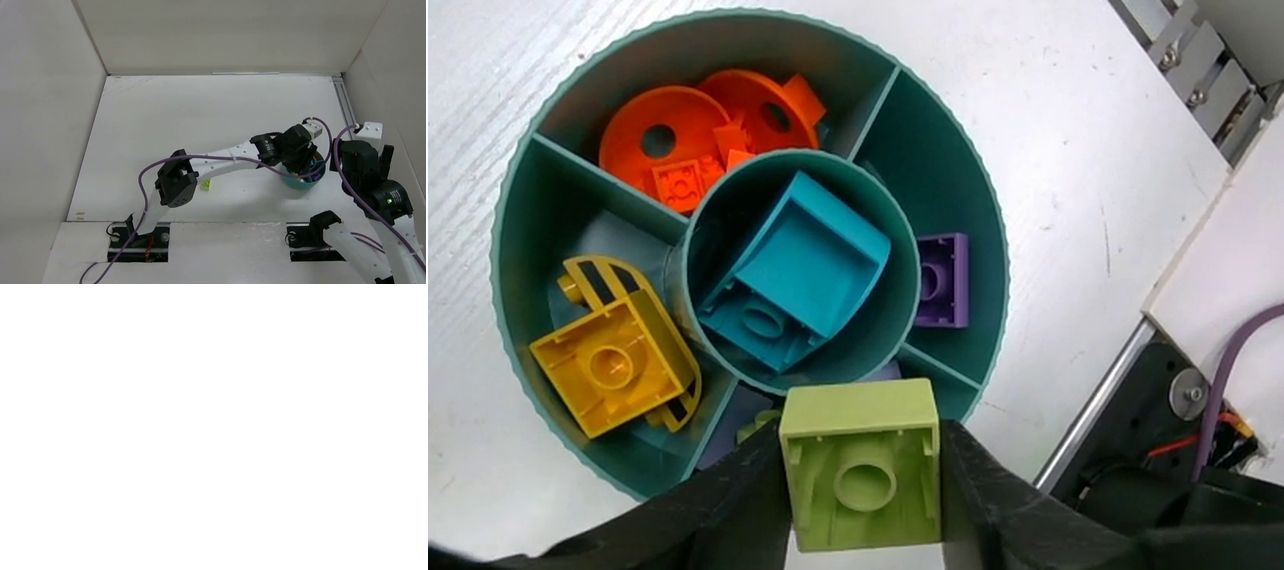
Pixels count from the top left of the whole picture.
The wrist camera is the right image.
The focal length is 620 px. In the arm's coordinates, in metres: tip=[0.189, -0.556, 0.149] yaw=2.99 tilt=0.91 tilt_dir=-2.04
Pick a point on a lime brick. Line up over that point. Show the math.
Lime brick: pixel (860, 484)
Where the gripper would land: (862, 430)
Gap right in the picture ≈ -0.006 m
Gap up in the picture ≈ -0.010 m
Picture right, in the arm's axes = (cos(yaw), sin(yaw)) = (cos(2.99), sin(2.99)) = (-0.989, 0.151)
Picture up, in the arm's axes = (-sin(yaw), cos(yaw)) = (-0.151, -0.989)
Move = gap right · picture right + gap up · picture up = -0.006 · (-0.989, 0.151) + (-0.010) · (-0.151, -0.989) = (0.007, 0.009) m
New position = tip + move = (0.189, -0.556) + (0.007, 0.009) = (0.196, -0.547) m
Distance to move = √(0.007² + 0.009²) = 0.011 m
Already lined up (within 0.02 m)? 0.011 < 0.02, so yes
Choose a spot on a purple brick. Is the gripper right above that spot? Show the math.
Purple brick: pixel (942, 280)
Where the gripper would land: (862, 430)
Gap right in the picture ≈ 0.046 m
Gap up in the picture ≈ 0.041 m
Picture right, in the arm's axes = (cos(yaw), sin(yaw)) = (cos(2.99), sin(2.99)) = (-0.989, 0.151)
Picture up, in the arm's axes = (-sin(yaw), cos(yaw)) = (-0.151, -0.989)
Move = gap right · picture right + gap up · picture up = 0.046 · (-0.989, 0.151) + 0.041 · (-0.151, -0.989) = (-0.052, -0.034) m
New position = tip + move = (0.189, -0.556) + (-0.052, -0.034) = (0.137, -0.590) m
Distance to move = √((-0.052)² + (-0.034)²) = 0.062 m
Lined up (within 0.02 m)? 0.062 ≥ 0.02, so no
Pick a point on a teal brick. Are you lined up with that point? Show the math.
Teal brick: pixel (792, 276)
Where the gripper would land: (862, 430)
Gap right in the picture ≈ -0.013 m
Gap up in the picture ≈ 0.037 m
Picture right, in the arm's axes = (cos(yaw), sin(yaw)) = (cos(2.99), sin(2.99)) = (-0.989, 0.151)
Picture up, in the arm's axes = (-sin(yaw), cos(yaw)) = (-0.151, -0.989)
Move = gap right · picture right + gap up · picture up = -0.013 · (-0.989, 0.151) + 0.037 · (-0.151, -0.989) = (0.007, -0.039) m
New position = tip + move = (0.189, -0.556) + (0.007, -0.039) = (0.196, -0.595) m
Distance to move = √(0.007² + (-0.039)²) = 0.040 m
Lined up (within 0.02 m)? 0.040 ≥ 0.02, so no
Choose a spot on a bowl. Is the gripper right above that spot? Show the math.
Bowl: pixel (929, 151)
Where the gripper would land: (862, 430)
Gap right in the picture ≈ 0.044 m
Gap up in the picture ≈ 0.086 m
Picture right, in the arm's axes = (cos(yaw), sin(yaw)) = (cos(2.99), sin(2.99)) = (-0.989, 0.151)
Picture up, in the arm's axes = (-sin(yaw), cos(yaw)) = (-0.151, -0.989)
Move = gap right · picture right + gap up · picture up = 0.044 · (-0.989, 0.151) + 0.086 · (-0.151, -0.989) = (-0.057, -0.078) m
New position = tip + move = (0.189, -0.556) + (-0.057, -0.078) = (0.132, -0.634) m
Distance to move = √((-0.057)² + (-0.078)²) = 0.097 m
Lined up (within 0.02 m)? 0.097 ≥ 0.02, so no
